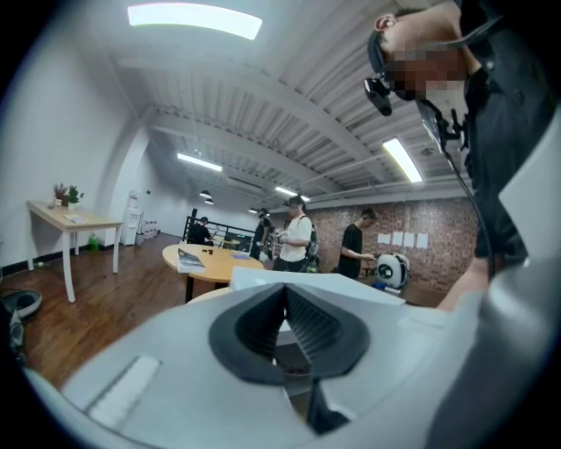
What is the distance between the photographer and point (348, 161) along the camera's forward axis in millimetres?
2589

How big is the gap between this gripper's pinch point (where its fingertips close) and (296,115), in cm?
193.9

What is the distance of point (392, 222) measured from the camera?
2.462m

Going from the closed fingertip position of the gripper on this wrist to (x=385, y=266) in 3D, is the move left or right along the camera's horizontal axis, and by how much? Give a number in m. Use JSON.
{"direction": "right", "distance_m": 1.069}

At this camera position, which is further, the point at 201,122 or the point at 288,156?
the point at 288,156

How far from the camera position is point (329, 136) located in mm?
1682

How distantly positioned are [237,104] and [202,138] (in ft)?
3.370

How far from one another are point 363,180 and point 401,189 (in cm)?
104.4

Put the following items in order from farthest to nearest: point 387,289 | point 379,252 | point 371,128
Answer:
point 379,252 → point 371,128 → point 387,289

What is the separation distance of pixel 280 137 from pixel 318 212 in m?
3.080

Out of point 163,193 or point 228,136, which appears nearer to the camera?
point 228,136

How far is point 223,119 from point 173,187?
3282 millimetres

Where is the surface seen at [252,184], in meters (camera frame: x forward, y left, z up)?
(4.616, 1.051, 1.247)

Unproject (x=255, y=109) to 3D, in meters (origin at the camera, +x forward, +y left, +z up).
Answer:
(1.721, 0.407, 1.743)

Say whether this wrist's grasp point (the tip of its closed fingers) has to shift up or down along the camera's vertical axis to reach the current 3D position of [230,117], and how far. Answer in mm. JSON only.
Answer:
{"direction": "up", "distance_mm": 1879}

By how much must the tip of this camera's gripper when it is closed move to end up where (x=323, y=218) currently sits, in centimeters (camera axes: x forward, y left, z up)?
(431.6, -145.7, 6.8)

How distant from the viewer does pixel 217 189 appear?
4751 millimetres

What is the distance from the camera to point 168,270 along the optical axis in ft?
6.392

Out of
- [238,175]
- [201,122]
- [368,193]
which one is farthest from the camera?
[238,175]

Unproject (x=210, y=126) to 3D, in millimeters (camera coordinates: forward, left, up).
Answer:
(2183, 1431, 1884)

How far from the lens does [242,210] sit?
197.31 inches

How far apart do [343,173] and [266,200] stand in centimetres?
296.0

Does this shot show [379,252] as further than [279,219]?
No

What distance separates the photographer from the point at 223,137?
2.319 m

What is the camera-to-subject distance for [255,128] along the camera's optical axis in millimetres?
2190

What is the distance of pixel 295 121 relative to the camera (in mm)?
1865

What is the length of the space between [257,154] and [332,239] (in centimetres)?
314.5
